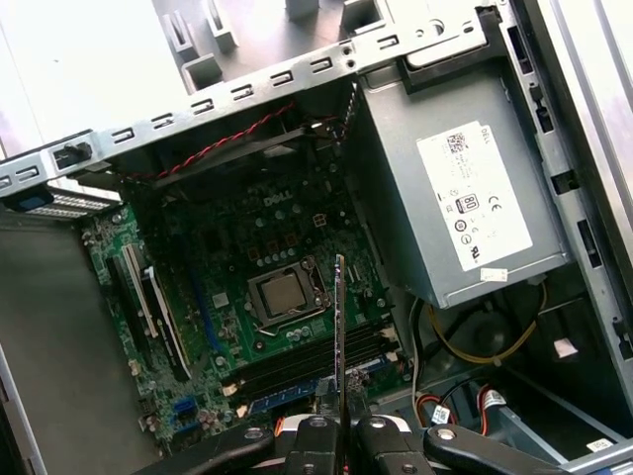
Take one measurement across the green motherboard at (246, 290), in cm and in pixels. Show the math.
Real size ≈ 24.7 cm
Opposite edges: (116, 328), (375, 253)
Apparent size = sqrt((375 - 116)^2 + (328 - 253)^2) = 270 px
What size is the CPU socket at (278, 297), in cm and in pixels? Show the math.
Real size ≈ 6.7 cm
Opposite edges: (253, 308), (322, 281)
Apparent size = sqrt((322 - 253)^2 + (308 - 281)^2) = 74 px
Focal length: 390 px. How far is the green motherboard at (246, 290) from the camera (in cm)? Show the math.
Depth = focal length * real size / apparent size = 390 * 24.7 / 270 = 35.7 cm
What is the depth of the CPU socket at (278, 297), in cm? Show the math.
Depth = focal length * real size / apparent size = 390 * 6.7 / 74 = 35.3 cm
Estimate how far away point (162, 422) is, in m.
0.354
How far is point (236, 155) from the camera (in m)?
0.217
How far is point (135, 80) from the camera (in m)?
0.371
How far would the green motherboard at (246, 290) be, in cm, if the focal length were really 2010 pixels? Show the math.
Depth = focal length * real size / apparent size = 2010 * 24.7 / 270 = 183.9 cm
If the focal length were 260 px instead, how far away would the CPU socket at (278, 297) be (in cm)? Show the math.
Depth = focal length * real size / apparent size = 260 * 6.7 / 74 = 23.5 cm
